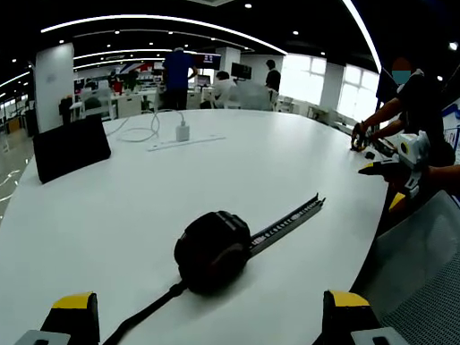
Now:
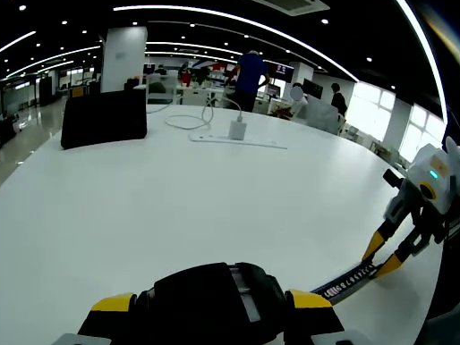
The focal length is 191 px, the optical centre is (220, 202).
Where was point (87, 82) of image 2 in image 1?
[21, 112]
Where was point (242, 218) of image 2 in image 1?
[209, 199]
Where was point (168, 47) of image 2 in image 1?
[95, 58]
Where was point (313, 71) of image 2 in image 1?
[240, 52]
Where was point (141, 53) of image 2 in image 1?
[70, 70]
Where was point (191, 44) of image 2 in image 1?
[117, 50]
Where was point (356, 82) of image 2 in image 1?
[285, 55]
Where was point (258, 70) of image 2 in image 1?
[185, 65]
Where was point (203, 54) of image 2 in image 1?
[129, 57]
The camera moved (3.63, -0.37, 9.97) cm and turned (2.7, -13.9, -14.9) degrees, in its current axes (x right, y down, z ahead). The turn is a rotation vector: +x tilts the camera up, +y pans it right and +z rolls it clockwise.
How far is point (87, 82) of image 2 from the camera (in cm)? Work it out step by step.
Match in image 1: (21, 112)
Lens distortion: too large to triangulate
Depth ≈ 363.8 cm
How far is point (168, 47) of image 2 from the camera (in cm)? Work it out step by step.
Match in image 1: (95, 58)
Lens distortion: too large to triangulate
Depth ≈ 456.8 cm
